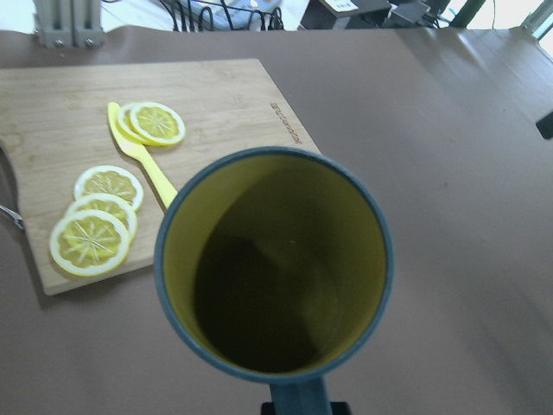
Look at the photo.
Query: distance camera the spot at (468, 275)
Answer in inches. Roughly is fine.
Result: 20 in
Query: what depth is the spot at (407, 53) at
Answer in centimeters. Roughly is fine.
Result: 78 cm
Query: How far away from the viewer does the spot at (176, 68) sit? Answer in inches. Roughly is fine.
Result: 19 in
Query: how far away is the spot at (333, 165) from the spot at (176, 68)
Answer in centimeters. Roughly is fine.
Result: 43 cm
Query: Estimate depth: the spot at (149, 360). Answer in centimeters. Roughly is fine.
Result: 32 cm
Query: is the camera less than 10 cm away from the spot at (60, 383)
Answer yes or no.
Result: no
